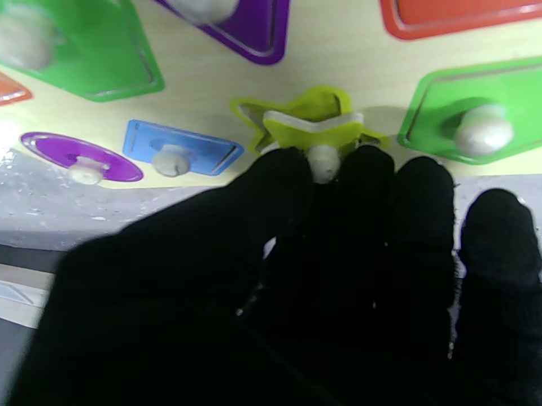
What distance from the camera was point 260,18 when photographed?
2.62 inches

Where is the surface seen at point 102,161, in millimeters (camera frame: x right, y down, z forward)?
(-81, -20, 158)

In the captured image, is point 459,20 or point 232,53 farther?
point 232,53

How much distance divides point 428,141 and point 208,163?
0.091 meters

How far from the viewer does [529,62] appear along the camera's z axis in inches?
2.45

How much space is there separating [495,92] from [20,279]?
0.801 meters

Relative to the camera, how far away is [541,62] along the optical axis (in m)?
0.061

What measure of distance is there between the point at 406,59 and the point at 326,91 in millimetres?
23

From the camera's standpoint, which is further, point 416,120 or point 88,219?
point 88,219

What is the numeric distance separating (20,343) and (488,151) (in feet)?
2.592

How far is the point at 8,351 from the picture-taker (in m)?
0.612

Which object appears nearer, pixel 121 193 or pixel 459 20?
pixel 459 20

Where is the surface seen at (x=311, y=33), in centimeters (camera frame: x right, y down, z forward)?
(0.9, -3.8, 6.8)

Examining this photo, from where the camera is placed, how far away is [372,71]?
75 mm

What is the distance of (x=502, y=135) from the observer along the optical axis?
0.072m

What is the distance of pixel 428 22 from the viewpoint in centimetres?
5.9

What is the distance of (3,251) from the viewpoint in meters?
0.687
